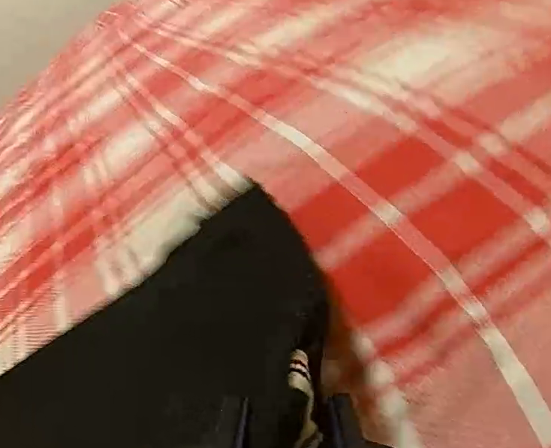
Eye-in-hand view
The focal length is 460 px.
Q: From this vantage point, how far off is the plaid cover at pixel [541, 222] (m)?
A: 0.147 m, roughly.
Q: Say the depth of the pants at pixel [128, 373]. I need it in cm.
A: 18.6 cm.
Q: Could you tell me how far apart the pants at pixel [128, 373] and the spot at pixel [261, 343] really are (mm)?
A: Somewhere around 69 mm.
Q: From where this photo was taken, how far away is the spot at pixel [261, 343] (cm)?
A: Roughly 15.7 cm from the viewpoint.
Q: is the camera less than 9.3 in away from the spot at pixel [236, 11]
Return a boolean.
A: False
